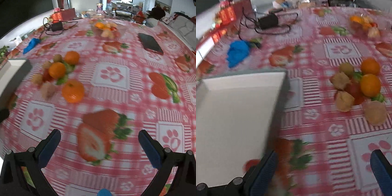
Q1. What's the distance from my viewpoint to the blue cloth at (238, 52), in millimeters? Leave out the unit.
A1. 357

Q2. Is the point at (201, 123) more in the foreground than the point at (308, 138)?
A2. no

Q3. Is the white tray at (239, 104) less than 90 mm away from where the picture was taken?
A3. no

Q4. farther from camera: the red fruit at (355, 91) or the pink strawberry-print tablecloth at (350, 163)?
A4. red fruit

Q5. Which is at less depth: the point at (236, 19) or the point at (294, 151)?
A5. point at (294, 151)

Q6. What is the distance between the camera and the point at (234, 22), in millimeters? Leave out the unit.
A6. 1957

